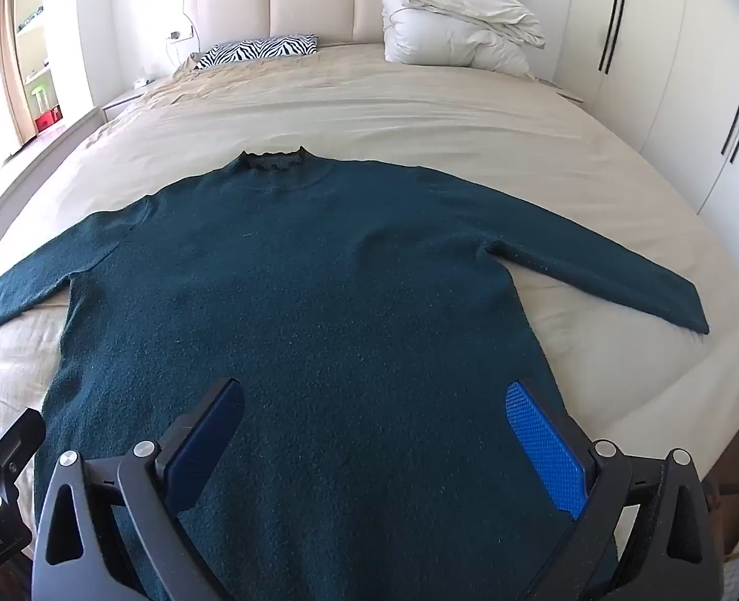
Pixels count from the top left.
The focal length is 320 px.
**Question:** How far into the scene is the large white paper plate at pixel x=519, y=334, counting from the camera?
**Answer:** I don't see the large white paper plate anywhere in the frame.

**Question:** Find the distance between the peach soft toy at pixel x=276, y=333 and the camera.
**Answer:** The camera can't see the peach soft toy from here.

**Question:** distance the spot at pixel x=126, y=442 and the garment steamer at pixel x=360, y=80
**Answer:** This image doesn't seem to have a garment steamer in it.

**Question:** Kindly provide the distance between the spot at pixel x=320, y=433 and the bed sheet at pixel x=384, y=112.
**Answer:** About 0.577 m

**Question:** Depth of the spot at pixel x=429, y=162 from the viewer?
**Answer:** About 0.423 m

